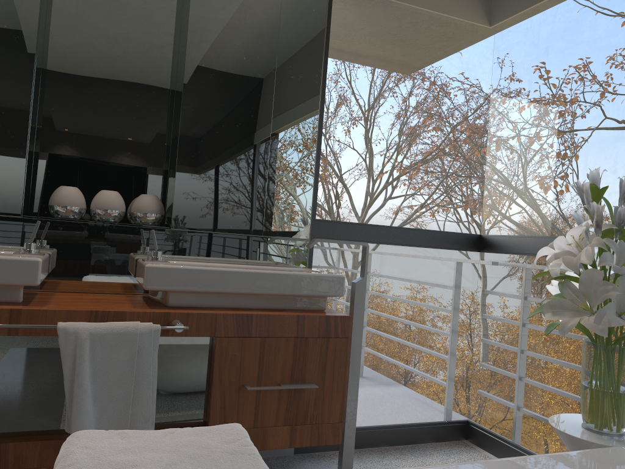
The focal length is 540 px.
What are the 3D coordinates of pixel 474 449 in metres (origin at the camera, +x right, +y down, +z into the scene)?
(0.81, 1.11, 2.72)

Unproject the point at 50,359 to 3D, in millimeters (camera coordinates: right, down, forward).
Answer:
(-821, 408, 1695)

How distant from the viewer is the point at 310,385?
6.35ft

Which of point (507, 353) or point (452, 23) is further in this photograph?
point (507, 353)

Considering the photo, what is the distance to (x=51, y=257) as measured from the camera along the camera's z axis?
81.5 inches

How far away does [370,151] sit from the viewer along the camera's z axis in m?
23.7

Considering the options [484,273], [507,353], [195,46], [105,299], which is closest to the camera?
[105,299]

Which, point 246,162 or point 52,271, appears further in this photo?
point 246,162

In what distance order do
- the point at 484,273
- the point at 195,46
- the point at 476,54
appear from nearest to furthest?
the point at 195,46, the point at 476,54, the point at 484,273

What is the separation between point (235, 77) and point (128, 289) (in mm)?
992

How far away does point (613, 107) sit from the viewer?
14.1 feet

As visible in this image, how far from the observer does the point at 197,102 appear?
88.9 inches

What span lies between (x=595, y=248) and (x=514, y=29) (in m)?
4.38

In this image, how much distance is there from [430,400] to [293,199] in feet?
20.0

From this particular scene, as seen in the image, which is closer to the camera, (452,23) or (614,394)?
(614,394)

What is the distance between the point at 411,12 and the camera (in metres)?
8.25

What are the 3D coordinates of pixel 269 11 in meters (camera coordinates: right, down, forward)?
(-0.19, -0.96, 2.38)

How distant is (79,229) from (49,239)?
113mm

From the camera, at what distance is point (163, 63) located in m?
2.44

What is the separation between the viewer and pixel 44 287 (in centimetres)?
206

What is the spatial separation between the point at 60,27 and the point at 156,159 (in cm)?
66

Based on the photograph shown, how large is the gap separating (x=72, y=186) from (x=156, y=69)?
25.1 inches

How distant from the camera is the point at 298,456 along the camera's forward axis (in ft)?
8.06
